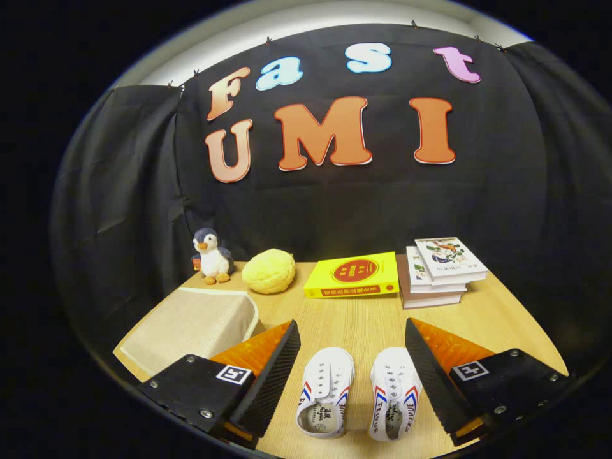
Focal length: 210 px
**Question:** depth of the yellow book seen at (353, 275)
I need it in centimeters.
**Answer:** Approx. 56.2 cm.

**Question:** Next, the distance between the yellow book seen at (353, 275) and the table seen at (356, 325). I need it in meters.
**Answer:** Approx. 0.173 m.

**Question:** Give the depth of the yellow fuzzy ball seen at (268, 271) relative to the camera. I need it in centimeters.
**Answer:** Approx. 59.7 cm.

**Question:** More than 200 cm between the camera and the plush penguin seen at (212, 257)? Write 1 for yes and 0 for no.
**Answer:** 0

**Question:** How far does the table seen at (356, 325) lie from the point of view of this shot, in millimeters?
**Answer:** Approx. 428 mm.

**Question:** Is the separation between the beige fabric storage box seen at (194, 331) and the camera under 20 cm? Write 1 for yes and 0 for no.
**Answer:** 0

